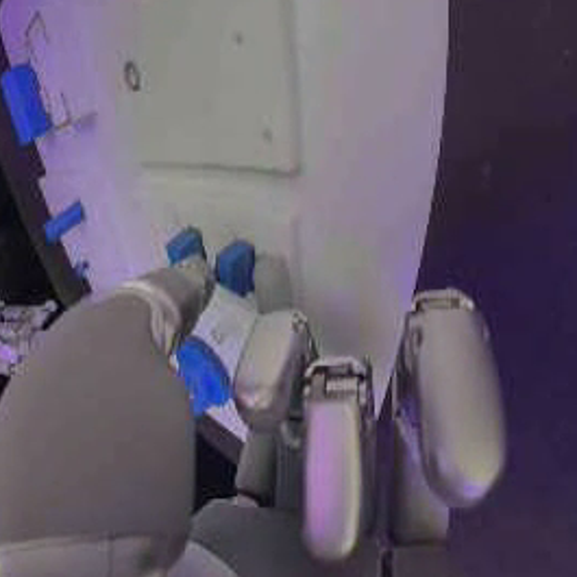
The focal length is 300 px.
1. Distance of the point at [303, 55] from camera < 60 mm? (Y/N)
N.
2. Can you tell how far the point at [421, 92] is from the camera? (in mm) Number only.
83
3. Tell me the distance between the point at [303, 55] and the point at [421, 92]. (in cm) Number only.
4.0
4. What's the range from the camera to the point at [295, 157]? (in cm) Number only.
11.0
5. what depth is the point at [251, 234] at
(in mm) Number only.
139
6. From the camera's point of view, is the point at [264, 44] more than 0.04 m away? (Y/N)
Y.
